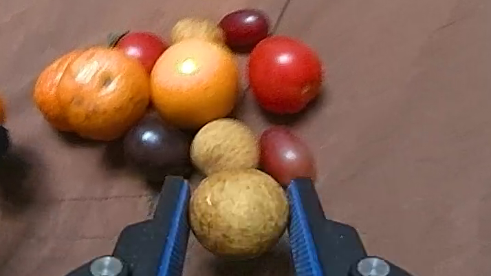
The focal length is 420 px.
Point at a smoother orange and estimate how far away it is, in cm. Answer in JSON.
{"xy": [194, 78], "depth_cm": 16.7}
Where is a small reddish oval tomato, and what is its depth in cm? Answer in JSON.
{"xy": [282, 69], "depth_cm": 16.7}
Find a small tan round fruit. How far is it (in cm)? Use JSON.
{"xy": [236, 208], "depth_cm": 10.9}
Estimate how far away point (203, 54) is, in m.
0.172
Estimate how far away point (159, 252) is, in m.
0.081
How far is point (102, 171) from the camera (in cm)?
18.4
